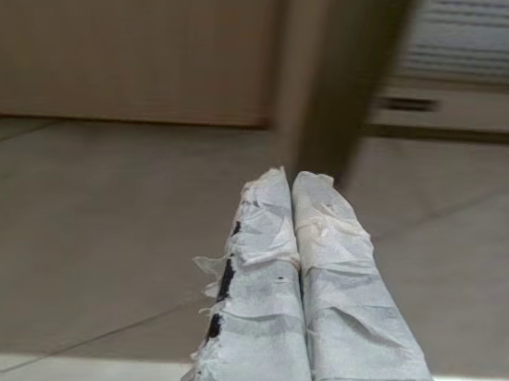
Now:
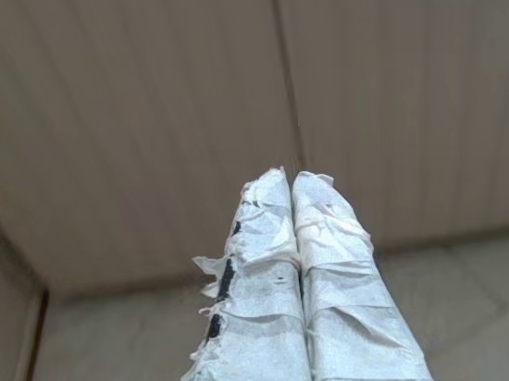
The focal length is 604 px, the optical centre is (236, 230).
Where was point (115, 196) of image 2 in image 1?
[56, 16]
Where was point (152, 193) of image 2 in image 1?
[100, 22]
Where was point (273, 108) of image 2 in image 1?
out of view
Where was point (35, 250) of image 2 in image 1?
out of view
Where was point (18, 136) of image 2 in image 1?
out of view
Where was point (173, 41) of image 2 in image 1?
out of view
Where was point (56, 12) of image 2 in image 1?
out of view
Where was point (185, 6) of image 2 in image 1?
out of view
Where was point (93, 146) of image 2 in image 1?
out of view
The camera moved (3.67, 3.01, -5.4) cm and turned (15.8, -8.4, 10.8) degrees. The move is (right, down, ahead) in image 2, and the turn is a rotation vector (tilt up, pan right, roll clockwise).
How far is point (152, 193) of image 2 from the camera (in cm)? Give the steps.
Match in image 1: (100, 22)
Lens distortion: small
Without the rotation = (100, 22) rotated by (-15.8, 8.4, -10.8) degrees = (176, 217)
Shift in x = 176 - 152 = 24 px
Pixels from centre = 176 - 236 = -60 px
Depth = (focal length · move right - pixels from centre · move ahead) / shift = (604 · 3.67 - (-60) · (-5.4)) / 24 = (2216.68 - 324) / 24 = 1892.68 / 24 = 78.9 cm
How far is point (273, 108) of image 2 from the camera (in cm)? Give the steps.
Match in image 1: out of view, so can't triangulate
Estimated depth ≈ 67.8 cm
